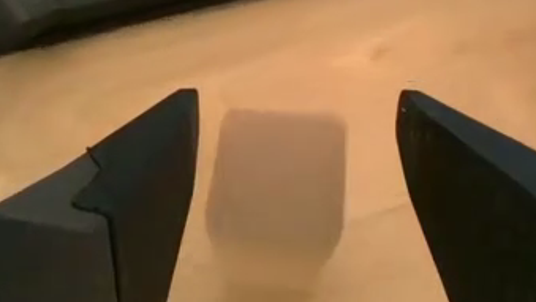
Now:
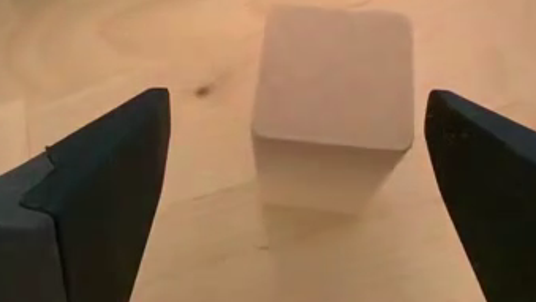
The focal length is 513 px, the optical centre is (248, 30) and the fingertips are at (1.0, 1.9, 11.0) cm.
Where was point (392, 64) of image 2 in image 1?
[329, 161]
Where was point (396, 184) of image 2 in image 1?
[339, 262]
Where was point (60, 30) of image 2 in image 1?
[41, 111]
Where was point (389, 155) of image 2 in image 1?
[323, 242]
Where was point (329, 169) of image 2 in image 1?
[277, 252]
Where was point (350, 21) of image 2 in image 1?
[296, 123]
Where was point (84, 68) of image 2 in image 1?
[62, 147]
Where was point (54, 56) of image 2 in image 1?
[34, 135]
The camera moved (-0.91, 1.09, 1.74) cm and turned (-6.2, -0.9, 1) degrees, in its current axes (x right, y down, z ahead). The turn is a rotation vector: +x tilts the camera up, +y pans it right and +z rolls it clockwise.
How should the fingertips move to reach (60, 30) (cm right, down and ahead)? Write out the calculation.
Match in image 1: (41, 111)
Lens distortion: small
Without the rotation = (41, 111) rotated by (6.2, 0.9, -1) degrees = (54, 58)
Shift in y = 58 - 30 = 28 px
Pixels from centre = 58 - 30 = 28 px
Depth = (focal length · move down - pixels from centre · move ahead) / shift = (513 · 1.09 - 28 · 1.74) / 28 = (559.17 - 48.72) / 28 = 510.45 / 28 = 18.2 cm
Right of the camera = (x - centre x) · depth / focal length = (60 - 248) · 18.2 / 513 = -6.7 cm
Down from the camera = (y - centre y) · depth / focal length = (30 - 30) · 18.2 / 513 = 0.0 cm
Offset = (right, down, depth) - fingertips = (-6.7, 0.0, 18.2) - (1.0, 1.9, 11.0) = (-7.7, -1.9, 7.2) cm
Would closing now pinch that exact spot? no
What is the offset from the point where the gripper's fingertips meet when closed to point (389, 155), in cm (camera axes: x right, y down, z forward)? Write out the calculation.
Match in image 1: (323, 242)
Lens distortion: small
Without the rotation = (323, 242) rotated by (6.2, 0.9, -1) degrees = (331, 179)
Shift in x = 331 - 389 = -58 px
Pixels from centre = 331 - 248 = 83 px
Depth = (focal length · move right - pixels from centre · move ahead) / shift = (513 · (-0.91) - 83 · 1.74) / (-58) = (-466.83 - 144.42) / (-58) = -611.25 / (-58) = 10.5 cm
Right of the camera = (x - centre x) · depth / focal length = (389 - 248) · 10.5 / 513 = 2.9 cm
Down from the camera = (y - centre y) · depth / focal length = (155 - 30) · 10.5 / 513 = 2.6 cm
Offset = (right, down, depth) - fingertips = (2.9, 2.6, 10.5) - (1.0, 1.9, 11.0) = (1.9, 0.7, -0.5) cm
Would closing now pinch that exact spot? yes
